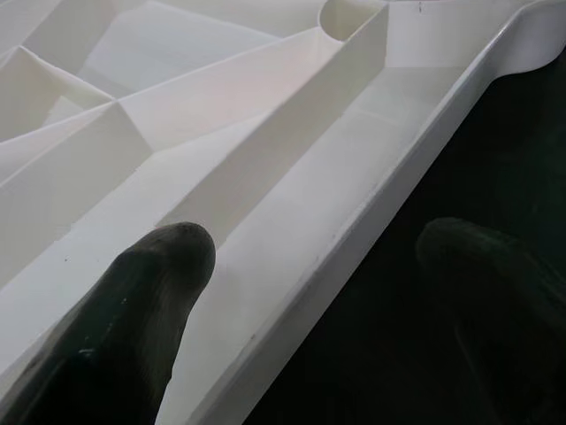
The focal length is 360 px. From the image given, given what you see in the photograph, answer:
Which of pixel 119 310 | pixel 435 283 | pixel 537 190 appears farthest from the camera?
pixel 537 190

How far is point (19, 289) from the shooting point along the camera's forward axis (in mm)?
154

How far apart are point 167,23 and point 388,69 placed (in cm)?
16.0

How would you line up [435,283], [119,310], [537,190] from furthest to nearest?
[537,190], [435,283], [119,310]

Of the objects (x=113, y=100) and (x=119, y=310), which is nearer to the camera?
(x=119, y=310)

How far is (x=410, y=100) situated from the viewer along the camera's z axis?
174 mm

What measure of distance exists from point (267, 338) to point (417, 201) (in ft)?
0.315

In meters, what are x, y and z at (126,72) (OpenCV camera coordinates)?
(-0.104, -0.090, 0.229)

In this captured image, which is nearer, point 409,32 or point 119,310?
point 119,310

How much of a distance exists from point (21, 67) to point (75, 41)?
46 millimetres

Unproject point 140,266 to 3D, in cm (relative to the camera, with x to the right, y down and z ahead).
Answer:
(-2.7, 1.0, 6.7)

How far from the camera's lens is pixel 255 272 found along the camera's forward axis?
140 mm

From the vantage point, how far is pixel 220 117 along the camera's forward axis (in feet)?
0.604

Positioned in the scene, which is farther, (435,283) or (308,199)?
(308,199)

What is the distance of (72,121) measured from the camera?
0.172 meters

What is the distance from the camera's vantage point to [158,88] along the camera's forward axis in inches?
6.96

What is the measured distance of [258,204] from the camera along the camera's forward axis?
155 mm

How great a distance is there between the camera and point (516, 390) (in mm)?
66

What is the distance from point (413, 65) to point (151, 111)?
136 mm

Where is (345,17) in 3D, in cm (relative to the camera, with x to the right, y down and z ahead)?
(3.1, -10.5, 19.1)

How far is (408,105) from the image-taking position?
172 millimetres

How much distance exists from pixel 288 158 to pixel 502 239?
101 mm
